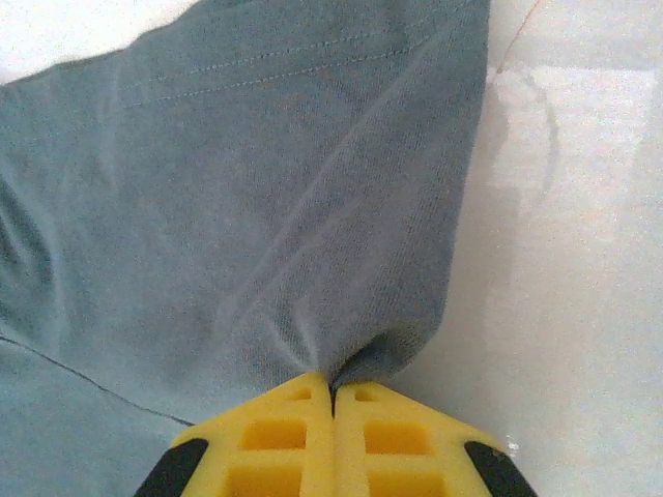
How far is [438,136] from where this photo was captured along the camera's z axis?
114 mm

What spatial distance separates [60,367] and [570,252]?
0.741 ft

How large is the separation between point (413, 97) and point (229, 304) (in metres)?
0.098

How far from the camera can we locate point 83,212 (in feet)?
0.555

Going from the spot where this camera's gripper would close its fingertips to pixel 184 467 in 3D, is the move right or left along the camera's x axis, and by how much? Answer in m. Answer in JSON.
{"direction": "left", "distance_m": 0.022}

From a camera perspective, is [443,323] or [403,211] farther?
[443,323]

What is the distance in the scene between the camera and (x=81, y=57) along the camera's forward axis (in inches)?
5.83

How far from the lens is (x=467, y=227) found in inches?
5.14

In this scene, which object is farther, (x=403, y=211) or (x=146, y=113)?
(x=146, y=113)

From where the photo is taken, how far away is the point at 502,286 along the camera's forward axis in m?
0.133

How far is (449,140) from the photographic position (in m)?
0.114

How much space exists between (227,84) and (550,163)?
0.107 meters

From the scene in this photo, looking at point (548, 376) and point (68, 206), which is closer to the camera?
point (548, 376)

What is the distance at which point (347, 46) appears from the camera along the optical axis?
125mm

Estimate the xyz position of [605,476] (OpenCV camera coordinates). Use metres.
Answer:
(0.099, 0.082, 0.144)

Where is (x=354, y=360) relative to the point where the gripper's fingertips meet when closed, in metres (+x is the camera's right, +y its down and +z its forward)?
(0.005, -0.007, 0.004)

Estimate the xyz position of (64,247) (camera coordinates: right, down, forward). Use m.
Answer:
(-0.116, 0.000, 0.176)

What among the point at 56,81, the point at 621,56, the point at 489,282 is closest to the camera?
the point at 621,56

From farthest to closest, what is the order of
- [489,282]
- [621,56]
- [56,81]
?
[56,81] > [489,282] > [621,56]

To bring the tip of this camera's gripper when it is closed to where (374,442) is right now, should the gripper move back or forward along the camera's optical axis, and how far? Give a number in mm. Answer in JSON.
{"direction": "back", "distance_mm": 21}

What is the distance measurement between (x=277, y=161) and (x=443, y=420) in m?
0.099

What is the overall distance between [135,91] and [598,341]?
18.2cm

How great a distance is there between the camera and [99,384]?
19.2cm

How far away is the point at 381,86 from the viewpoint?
0.124 meters

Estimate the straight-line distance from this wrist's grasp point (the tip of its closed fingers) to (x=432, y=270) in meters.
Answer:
0.043

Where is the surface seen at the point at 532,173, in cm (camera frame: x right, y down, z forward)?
(6.1, -2.2, 12.1)

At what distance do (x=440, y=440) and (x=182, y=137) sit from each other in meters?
0.132
